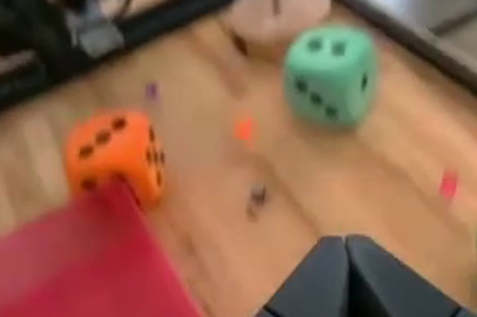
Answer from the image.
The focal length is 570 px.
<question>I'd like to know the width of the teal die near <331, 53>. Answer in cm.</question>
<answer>9.8</answer>
